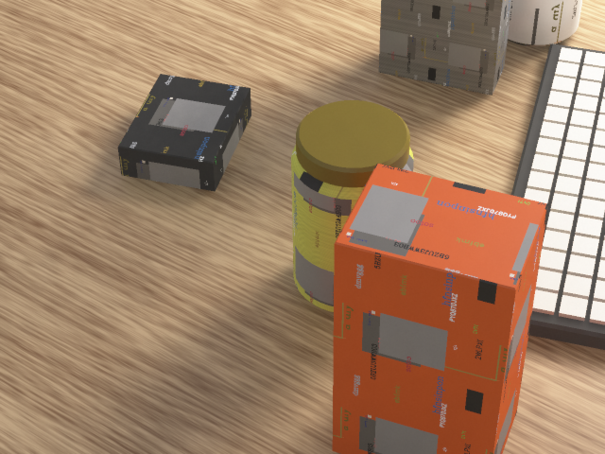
The straight-line distance between point (109,251) and the box near (431,315) is 30.3 cm.
Seen from the camera, the box near (431,315) lies at a depth of 67.9 cm.
Measured from the camera, point (168,179) is 95.5 cm away.
